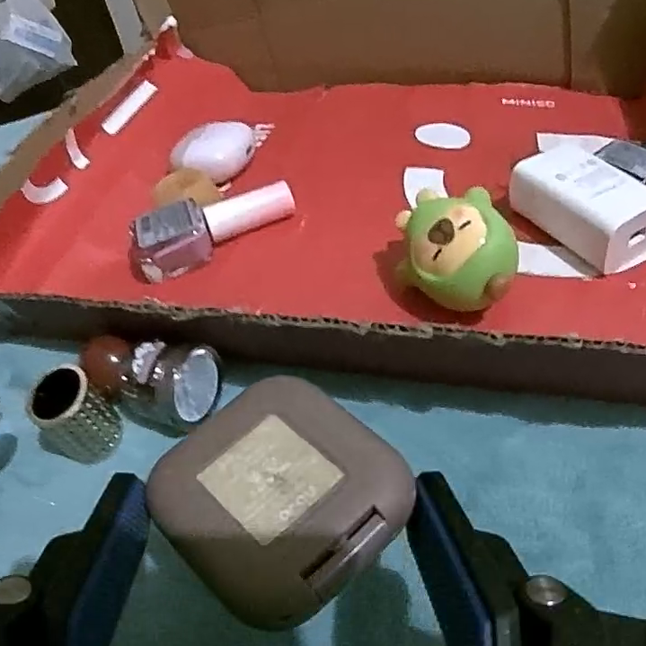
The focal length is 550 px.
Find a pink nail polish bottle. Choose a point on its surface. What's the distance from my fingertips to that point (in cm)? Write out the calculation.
Where the fingertips would meet: at (280, 496), depth ≈ 12.9 cm
Pink nail polish bottle: at (207, 225), depth ≈ 24.8 cm
Forward = object depth − fingertip depth = 24.8 − 12.9 = 11.9 cm
Right of the fingertips ≈ -3.2 cm
Down from the fingertips ≈ -9.1 cm
Distance = √(forward² + right² + down²) = √(11.9² + (-3.2)² + (-9.1)²) = 15.3 cm
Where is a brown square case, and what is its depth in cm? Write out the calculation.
Location: (279, 512)
Edges: (196, 571), (363, 426)
Size in pixels = √((363 − 196)² + (571 − 426)²) = 221 px
Physical size ≈ 4.6 cm
Distance = focal length × physical size / size in pixels = 550 × 4.6 / 221 = 11.4 cm
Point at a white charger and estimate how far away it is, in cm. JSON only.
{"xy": [589, 211], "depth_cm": 18.4}
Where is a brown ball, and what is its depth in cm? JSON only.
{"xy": [104, 364], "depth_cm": 19.4}
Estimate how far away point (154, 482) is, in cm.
11.3
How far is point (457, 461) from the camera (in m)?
0.16
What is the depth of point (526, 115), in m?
0.29
